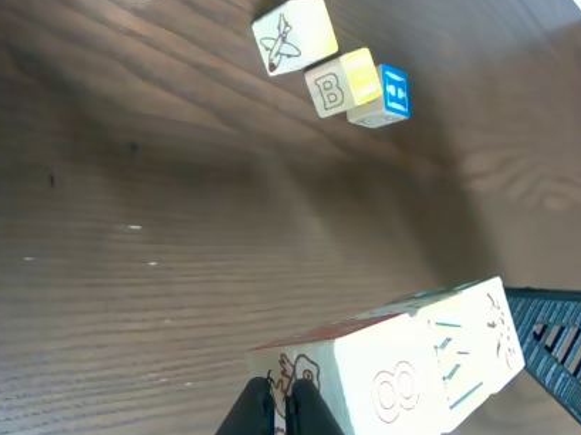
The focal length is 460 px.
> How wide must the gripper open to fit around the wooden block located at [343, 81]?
Approx. 2.9 cm.
